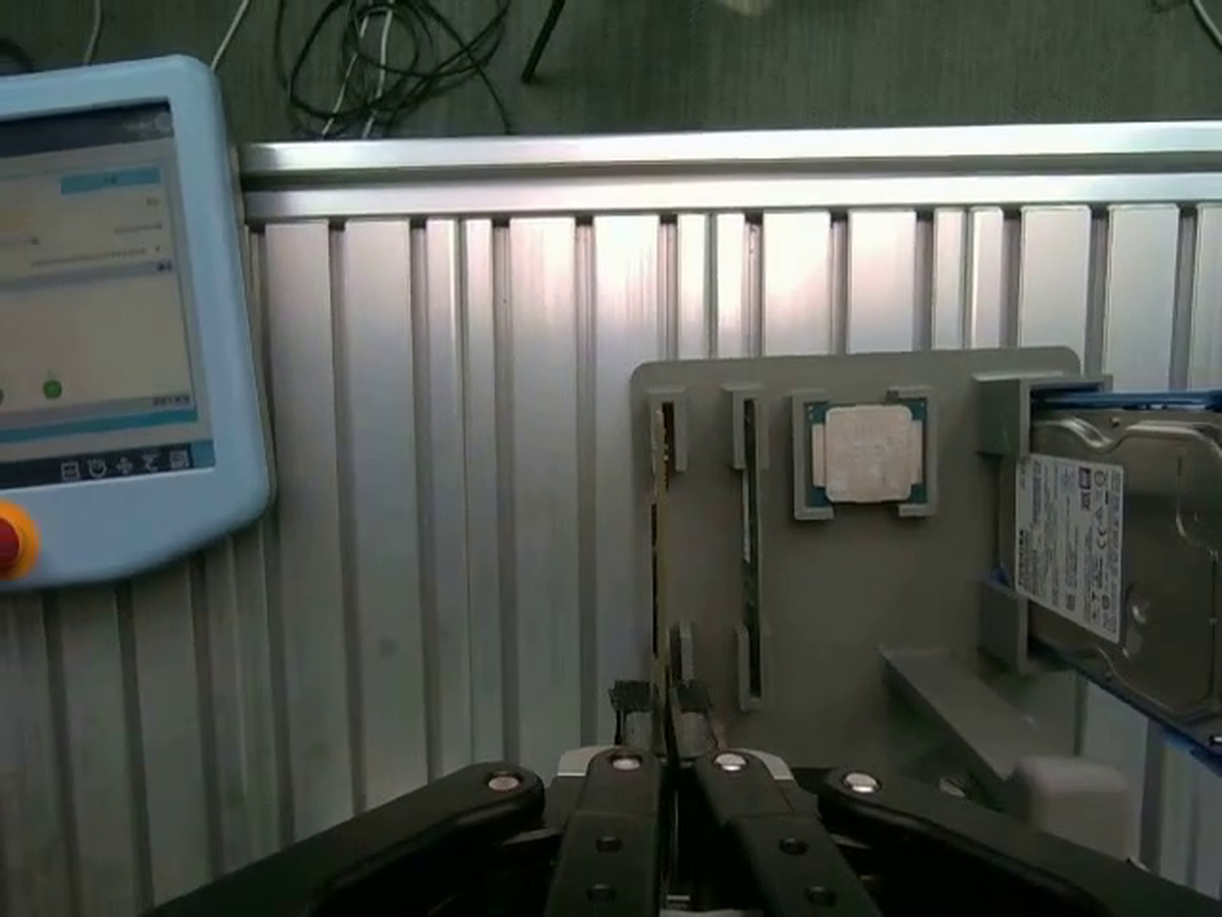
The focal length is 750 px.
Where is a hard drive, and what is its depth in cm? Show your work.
Pixel: (1114, 539)
Opposite edges: (1111, 394), (1111, 688)
Span in pixels = 688 - 394 = 294 px
Actual span ≈ 10.4 cm
Distance from the camera = focal length · actual span / span in pixels = 750 · 10.4 / 294 = 26.5 cm
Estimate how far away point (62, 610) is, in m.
0.38
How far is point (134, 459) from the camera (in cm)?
33.5
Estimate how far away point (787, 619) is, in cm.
35.1
